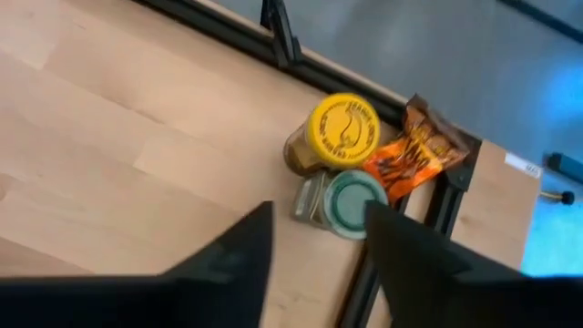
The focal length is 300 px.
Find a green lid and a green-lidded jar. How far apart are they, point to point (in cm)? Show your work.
Green lid: pixel (355, 188), depth ≈ 20.1 cm
Green-lidded jar: pixel (332, 196), depth ≈ 19.8 cm
Gap across the image ≈ 1.7 cm
Depth gap = 20.1 - 19.8 = 0.3 cm
Straight-line distance = sqrt(gap across the image^2 + depth gap^2) = sqrt(1.7^2 + 0.3^2) = 1.7 cm
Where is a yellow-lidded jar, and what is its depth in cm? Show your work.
Position in the image: (332, 142)
Edge pixels: (309, 116), (360, 164)
Size in pixels = sqrt((360 - 309)^2 + (164 - 116)^2) = 70 px
Real size ≈ 4.7 cm
Distance from the camera = focal length * real size / size in pixels = 300 * 4.7 / 70 = 20.1 cm
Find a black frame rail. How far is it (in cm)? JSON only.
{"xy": [276, 49], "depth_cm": 28.6}
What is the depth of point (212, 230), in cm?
27.6
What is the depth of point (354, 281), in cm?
29.2
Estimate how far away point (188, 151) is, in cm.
28.2
